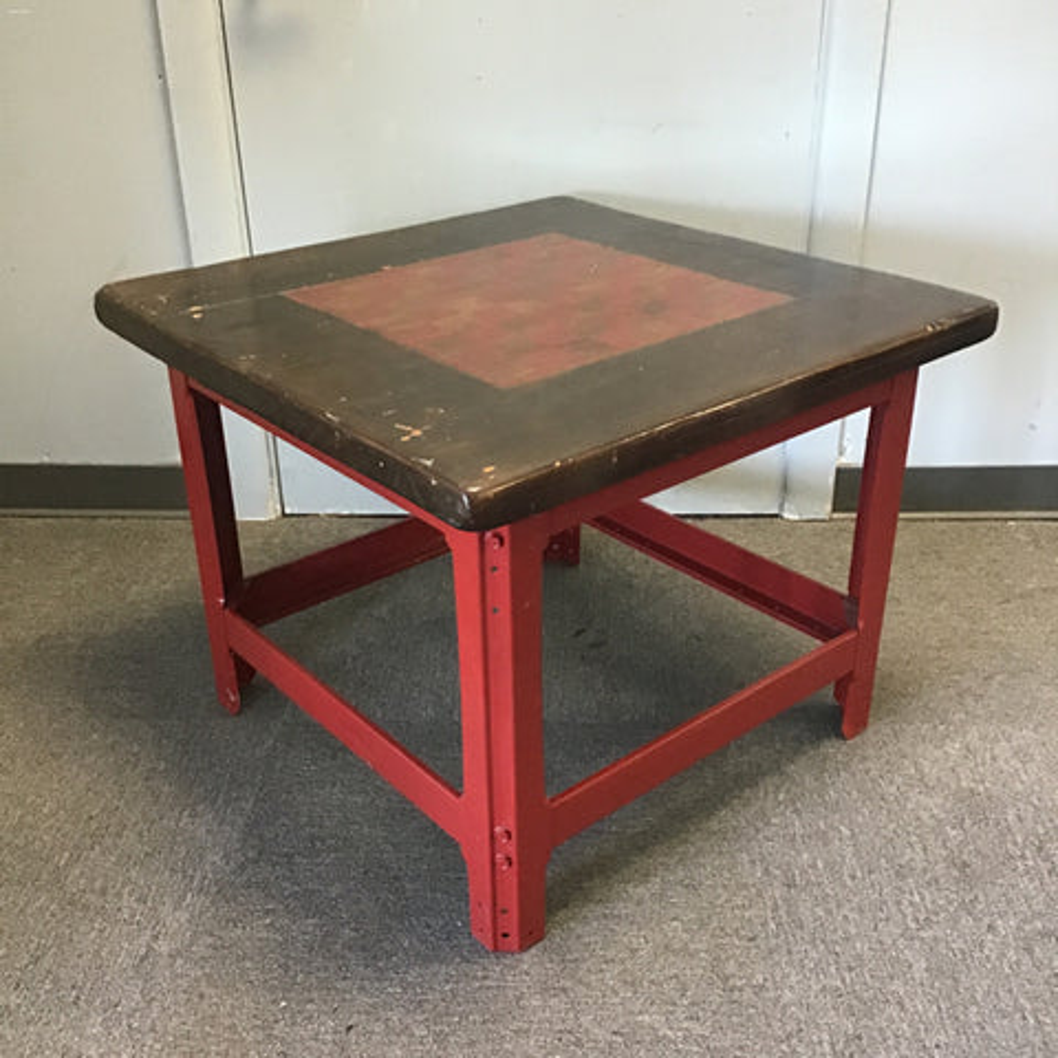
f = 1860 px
How much is the width of the red metal table leg near (503, 732)?
Options: 0.16 m | 0.31 m | 0.04 m | 0.08 m
=> 0.08 m
Camera distance of the red metal table leg near (503, 732)?
Options: 6.64 m | 3.55 m | 1.90 m
=> 1.90 m
Report the depth value at the dark wood table top near (534, 344).
Options: 0.95 m | 0.45 m | 2.02 m | 4.28 m
=> 2.02 m
